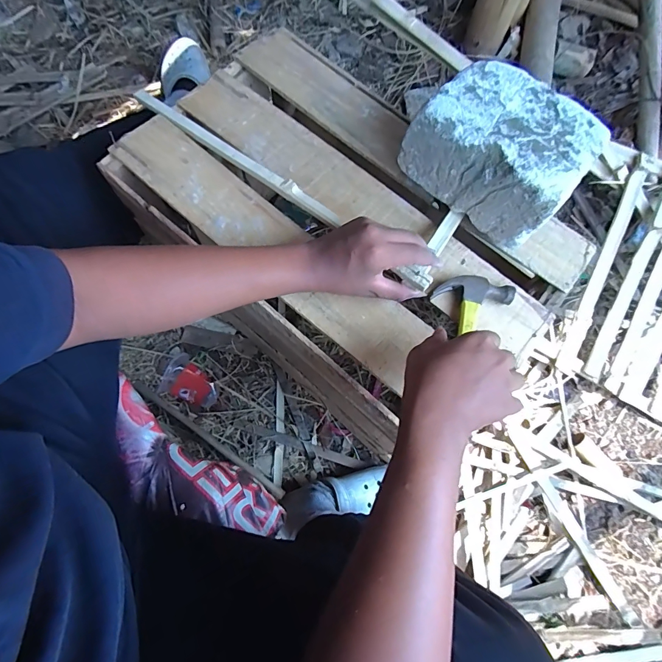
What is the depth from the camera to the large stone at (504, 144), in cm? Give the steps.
Opposite edges: (434, 93), (568, 199)
Physical span across the line of sight ≈ 22.2 cm
Span in the image = √((568 - 434)² + (199 - 93)²) = 171 px
Focal length ≈ 390 px
Distance = focal length × physical span / span in the image = 390 × 22.2 / 171 = 50.6 cm
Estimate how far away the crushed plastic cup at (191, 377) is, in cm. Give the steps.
Opposite edges: (162, 373), (218, 394)
Physical span across the line of sight ≈ 11.7 cm
Span in the image = √((218 - 162)² + (394 - 373)²) = 60 px
Distance = focal length × physical span / span in the image = 390 × 11.7 / 60 = 76.0 cm
